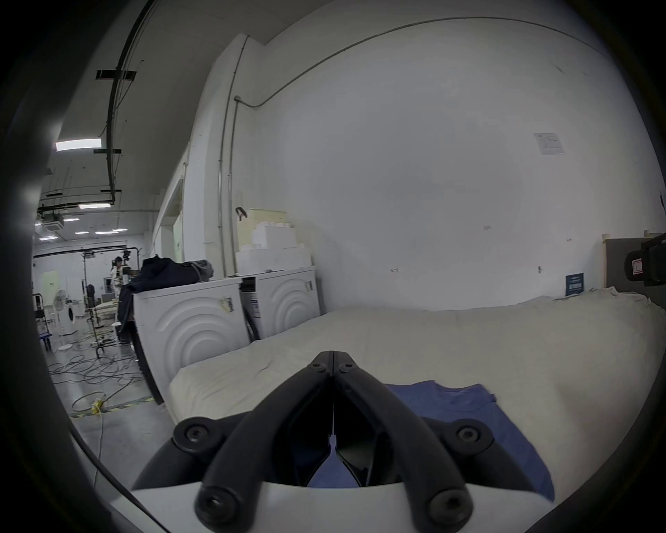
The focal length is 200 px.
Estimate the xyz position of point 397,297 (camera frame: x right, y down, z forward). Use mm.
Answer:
(439, 212, 1302)

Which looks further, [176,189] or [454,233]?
[176,189]

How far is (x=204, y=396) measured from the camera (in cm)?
43.3

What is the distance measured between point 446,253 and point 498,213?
42.6 centimetres

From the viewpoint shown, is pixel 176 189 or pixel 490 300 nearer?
pixel 490 300

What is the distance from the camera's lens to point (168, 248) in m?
3.28

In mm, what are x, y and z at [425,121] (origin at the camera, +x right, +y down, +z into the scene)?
(648, -1031, 1040)

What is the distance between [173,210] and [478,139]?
4.51 m

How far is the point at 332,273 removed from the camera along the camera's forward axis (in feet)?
5.24

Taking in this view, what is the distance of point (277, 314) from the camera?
1.16m

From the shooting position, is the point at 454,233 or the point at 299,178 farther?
the point at 299,178

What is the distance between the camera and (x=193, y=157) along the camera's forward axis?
1.82 m

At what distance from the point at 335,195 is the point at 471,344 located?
4.484 ft

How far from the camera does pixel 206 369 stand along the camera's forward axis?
59.0 centimetres

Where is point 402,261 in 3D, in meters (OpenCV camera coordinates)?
(0.463, -0.038, 1.264)

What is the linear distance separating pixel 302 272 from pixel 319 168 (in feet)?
3.00

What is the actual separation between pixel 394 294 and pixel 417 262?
27.3 centimetres

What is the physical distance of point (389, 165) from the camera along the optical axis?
123.9 cm

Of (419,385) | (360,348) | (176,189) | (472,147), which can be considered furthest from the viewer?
(176,189)

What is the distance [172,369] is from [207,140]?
2221 millimetres

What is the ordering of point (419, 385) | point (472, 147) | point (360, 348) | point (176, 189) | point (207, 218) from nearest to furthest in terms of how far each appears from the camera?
point (419, 385), point (360, 348), point (472, 147), point (207, 218), point (176, 189)

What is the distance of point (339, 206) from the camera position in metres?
1.50

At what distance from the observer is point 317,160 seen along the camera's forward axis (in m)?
1.58
